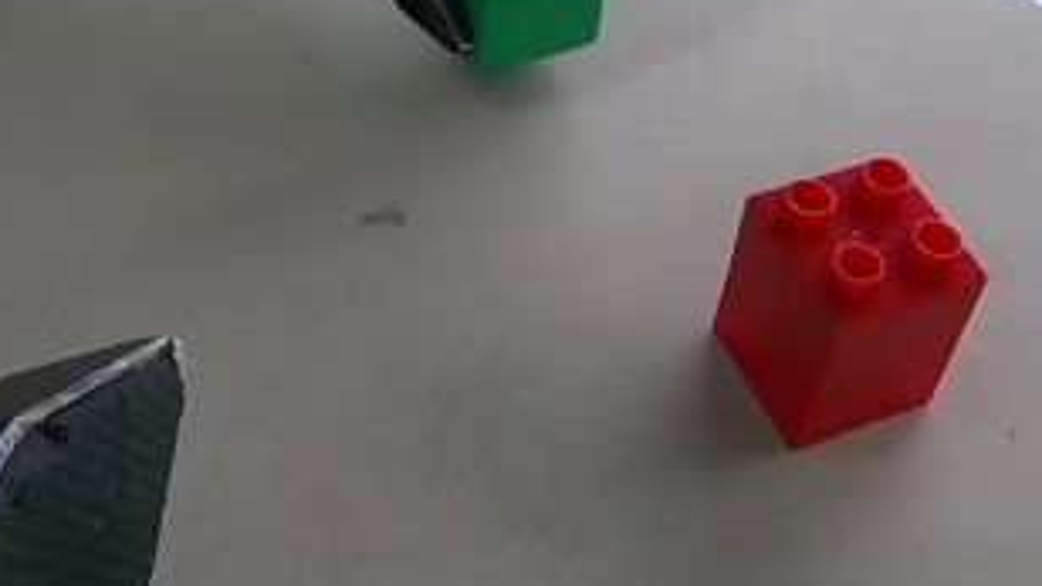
To grasp the red cube located at (850, 293), what opening width is needed in mm? Roughly is fine. Say it as you would aloud. forty-seven millimetres
Distance of the red cube located at (850, 293) from the lens in mm? Roughly is fine. Say it as you would aloud. two hundred twelve millimetres
